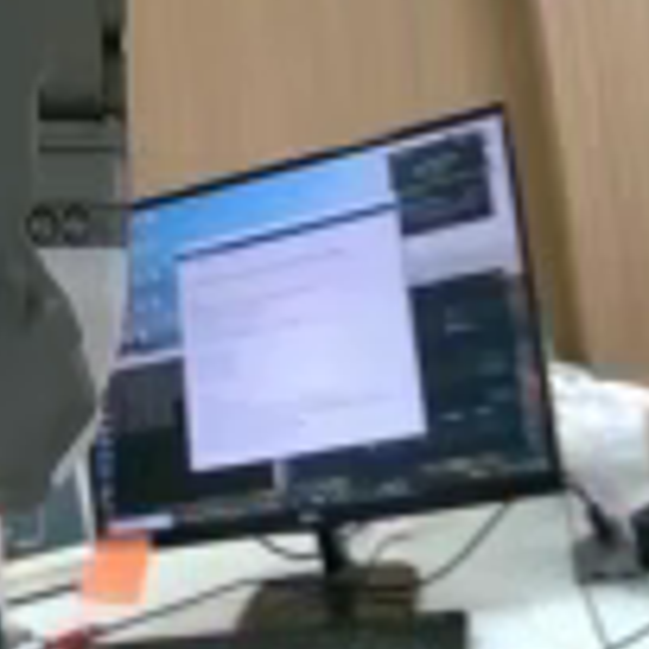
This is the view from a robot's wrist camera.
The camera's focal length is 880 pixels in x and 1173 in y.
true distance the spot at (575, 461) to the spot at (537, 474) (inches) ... 3
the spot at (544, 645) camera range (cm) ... 86
